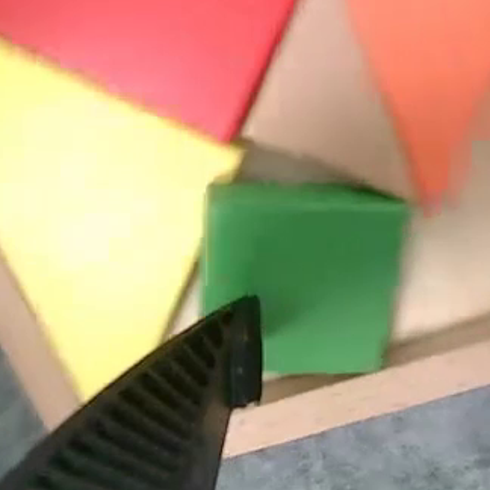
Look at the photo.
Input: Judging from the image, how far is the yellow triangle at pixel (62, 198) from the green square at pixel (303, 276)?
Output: Just about 1.9 inches.
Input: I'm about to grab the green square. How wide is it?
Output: Around 1.4 inches across.
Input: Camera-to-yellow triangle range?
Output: I'd say 5.0 inches.
